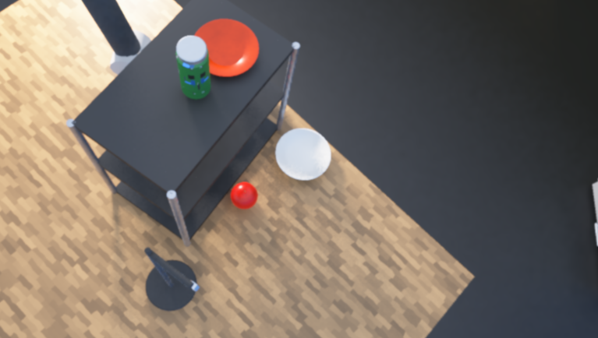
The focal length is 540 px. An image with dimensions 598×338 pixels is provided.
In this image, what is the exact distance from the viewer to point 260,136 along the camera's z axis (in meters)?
1.596

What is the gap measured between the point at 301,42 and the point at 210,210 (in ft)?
4.984

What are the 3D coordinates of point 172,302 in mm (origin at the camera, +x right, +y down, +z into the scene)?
(-328, 347, 1409)

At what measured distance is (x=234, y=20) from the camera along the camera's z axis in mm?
1196

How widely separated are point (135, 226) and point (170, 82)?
1.665ft

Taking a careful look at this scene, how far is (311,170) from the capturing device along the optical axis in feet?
5.219

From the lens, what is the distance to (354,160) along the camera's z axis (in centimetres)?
259.9

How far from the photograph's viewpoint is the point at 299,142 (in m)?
1.616

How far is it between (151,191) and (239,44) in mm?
400

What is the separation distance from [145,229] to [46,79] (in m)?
0.544

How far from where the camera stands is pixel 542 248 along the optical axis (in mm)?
2564

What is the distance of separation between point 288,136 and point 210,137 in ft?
1.671

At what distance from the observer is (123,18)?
4.317 ft

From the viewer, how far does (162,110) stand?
1119 mm

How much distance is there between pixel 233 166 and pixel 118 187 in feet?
1.044

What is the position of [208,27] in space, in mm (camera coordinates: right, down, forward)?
(-197, -308, 1184)

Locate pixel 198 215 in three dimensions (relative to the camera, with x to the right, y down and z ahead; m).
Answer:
(-0.276, 0.127, 1.493)

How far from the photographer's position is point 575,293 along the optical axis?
2.505m

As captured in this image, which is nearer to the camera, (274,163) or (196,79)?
(196,79)
